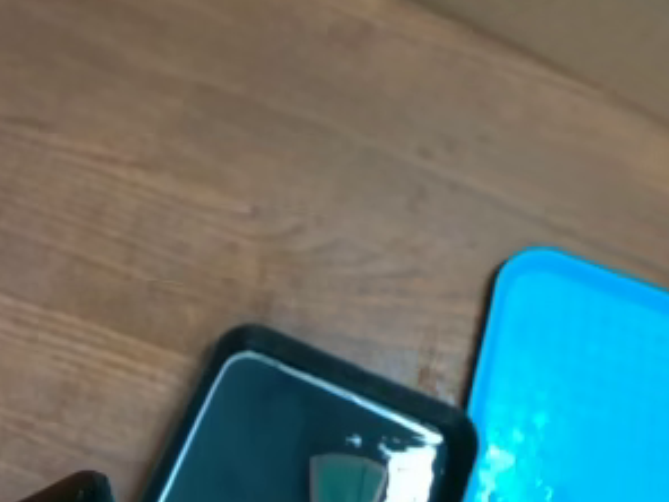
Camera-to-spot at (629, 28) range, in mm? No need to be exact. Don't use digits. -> Six hundred nineteen millimetres.
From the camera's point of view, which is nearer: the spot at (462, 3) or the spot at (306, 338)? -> The spot at (306, 338).
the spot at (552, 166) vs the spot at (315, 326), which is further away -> The spot at (552, 166).
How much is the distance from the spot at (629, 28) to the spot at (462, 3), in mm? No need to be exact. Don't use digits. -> One hundred fifty-three millimetres.
